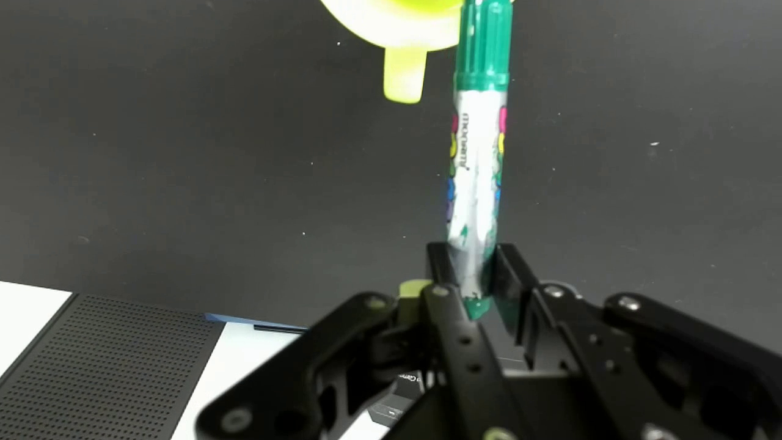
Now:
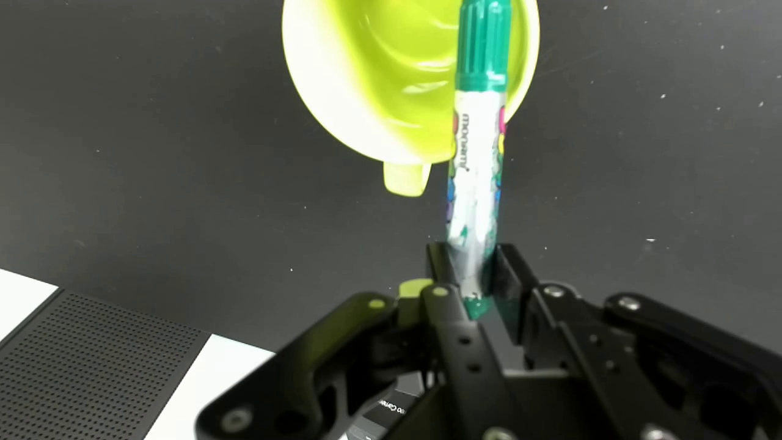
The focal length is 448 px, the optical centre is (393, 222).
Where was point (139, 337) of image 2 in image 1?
[152, 340]
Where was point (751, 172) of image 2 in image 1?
[745, 57]
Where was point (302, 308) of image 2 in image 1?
[317, 272]
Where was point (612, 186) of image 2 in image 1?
[611, 94]
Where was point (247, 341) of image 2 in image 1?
[265, 315]
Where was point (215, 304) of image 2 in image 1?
[230, 280]
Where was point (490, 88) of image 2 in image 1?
moved
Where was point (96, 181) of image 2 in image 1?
[92, 168]
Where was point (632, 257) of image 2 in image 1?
[636, 165]
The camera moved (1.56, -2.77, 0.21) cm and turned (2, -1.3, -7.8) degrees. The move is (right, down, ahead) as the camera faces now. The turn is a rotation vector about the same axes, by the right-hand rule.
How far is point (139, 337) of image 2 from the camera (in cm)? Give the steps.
Match in image 1: (152, 340)
Lens distortion: small
Corrected for the turn = (152, 340) rotated by (-2, 1.3, 7.8) degrees = (148, 322)
Parallax in y = 322 − 337 = -15 px
Pixels from centre = 322 − 222 = 100 px
Depth = (focal length × move down − pixels from centre × move ahead) / parallax = (448 × (-2.77) − 100 × 0.21) / (-15) = (-1240.96 − 21) / (-15) = -1261.96 / (-15) = 84.1 cm
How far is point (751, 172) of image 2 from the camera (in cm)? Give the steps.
Match in image 1: (745, 57)
Lens distortion: small
Corrected for the turn = (745, 57) rotated by (-2, 1.3, 7.8) degrees = (776, 122)
Parallax in y = 122 − 172 = -50 px
Pixels from centre = 122 − 222 = -100 px
Depth = (focal length × move down − pixels from centre × move ahead) / parallax = (448 × (-2.77) − (-100) × 0.21) / (-50) = (-1240.96 − (-21)) / (-50) = -1219.96 / (-50) = 24.4 cm
